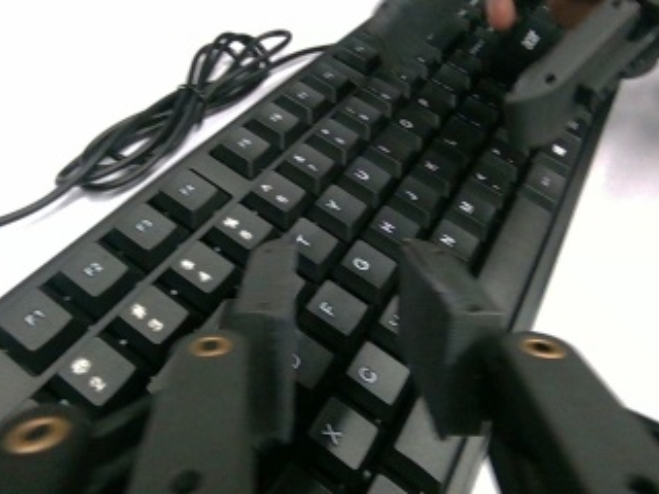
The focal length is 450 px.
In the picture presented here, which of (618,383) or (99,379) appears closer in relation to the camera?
(99,379)

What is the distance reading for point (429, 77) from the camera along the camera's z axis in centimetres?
21.5

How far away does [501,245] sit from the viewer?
6.28 inches

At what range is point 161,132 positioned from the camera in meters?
0.17

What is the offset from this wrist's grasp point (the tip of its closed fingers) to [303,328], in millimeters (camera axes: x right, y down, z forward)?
(-12, 16, 13)

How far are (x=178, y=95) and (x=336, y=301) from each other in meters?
0.12

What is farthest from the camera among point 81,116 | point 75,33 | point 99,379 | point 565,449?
point 75,33

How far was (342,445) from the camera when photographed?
11.0 centimetres

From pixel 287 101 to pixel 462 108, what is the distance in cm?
7.9

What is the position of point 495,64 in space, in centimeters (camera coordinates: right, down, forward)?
(8.3, -9.2, 22.8)

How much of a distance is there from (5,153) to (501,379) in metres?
0.18

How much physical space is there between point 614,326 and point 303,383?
125mm

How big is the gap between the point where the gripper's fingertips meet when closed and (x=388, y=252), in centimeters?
3.6

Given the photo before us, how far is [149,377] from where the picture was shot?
111mm

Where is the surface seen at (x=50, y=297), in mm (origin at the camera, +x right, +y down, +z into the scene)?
(-73, 13, 114)

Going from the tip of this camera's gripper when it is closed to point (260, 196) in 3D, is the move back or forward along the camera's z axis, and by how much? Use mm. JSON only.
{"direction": "forward", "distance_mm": 33}

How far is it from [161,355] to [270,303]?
0.05m

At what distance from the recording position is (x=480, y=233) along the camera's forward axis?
160 mm

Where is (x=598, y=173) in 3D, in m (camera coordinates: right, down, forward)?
(0.129, -0.035, 0.220)

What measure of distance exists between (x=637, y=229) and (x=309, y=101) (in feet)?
0.51

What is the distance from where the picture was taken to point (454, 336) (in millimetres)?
75

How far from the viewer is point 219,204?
0.14 meters

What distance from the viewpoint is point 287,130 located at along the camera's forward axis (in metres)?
0.17

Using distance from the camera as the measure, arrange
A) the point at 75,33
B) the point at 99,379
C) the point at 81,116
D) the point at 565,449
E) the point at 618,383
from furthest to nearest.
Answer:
the point at 75,33 → the point at 81,116 → the point at 618,383 → the point at 99,379 → the point at 565,449

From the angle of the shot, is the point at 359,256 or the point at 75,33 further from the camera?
the point at 75,33

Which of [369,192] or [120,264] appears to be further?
[369,192]

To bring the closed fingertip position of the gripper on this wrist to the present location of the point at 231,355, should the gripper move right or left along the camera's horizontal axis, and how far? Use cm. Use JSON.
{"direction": "left", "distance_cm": 1.9}
